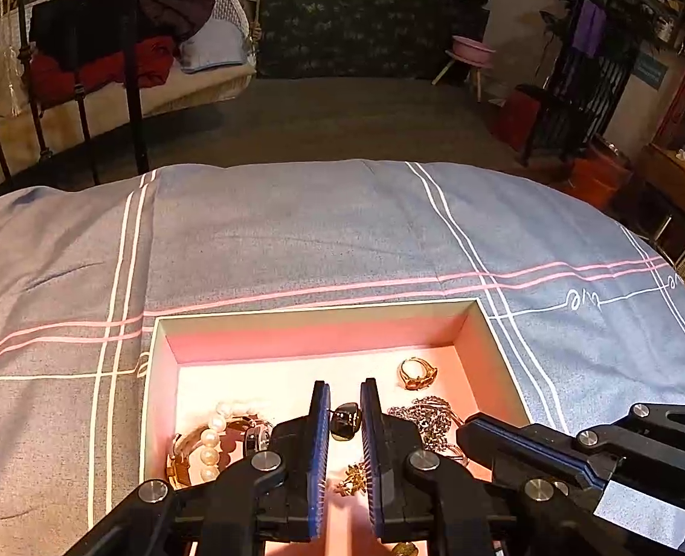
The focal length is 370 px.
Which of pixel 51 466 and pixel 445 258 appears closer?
pixel 51 466

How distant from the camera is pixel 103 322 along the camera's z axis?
9.52 inches

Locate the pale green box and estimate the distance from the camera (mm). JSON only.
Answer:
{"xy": [317, 314], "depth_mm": 212}

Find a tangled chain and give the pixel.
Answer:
(428, 416)

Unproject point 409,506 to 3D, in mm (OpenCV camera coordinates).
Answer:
(14, 48, 66)

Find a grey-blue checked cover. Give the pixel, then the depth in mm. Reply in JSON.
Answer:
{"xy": [286, 226], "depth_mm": 330}

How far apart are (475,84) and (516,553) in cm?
304.6

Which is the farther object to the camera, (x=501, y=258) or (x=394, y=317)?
(x=501, y=258)

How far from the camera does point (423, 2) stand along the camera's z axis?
2.109m

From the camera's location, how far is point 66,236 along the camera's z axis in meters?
0.290

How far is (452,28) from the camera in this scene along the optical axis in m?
2.341

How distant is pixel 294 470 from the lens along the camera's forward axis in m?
0.078

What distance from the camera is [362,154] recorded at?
153.2 cm

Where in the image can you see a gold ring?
(417,373)

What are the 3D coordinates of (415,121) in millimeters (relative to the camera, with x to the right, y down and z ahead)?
(405, -879, 1915)

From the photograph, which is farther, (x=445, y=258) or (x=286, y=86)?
(x=286, y=86)

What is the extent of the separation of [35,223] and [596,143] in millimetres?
2641

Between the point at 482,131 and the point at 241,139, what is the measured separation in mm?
1380

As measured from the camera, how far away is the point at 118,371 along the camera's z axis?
0.217 metres

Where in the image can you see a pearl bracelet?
[209, 442]

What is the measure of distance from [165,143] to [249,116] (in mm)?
451

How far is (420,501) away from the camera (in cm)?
6.8
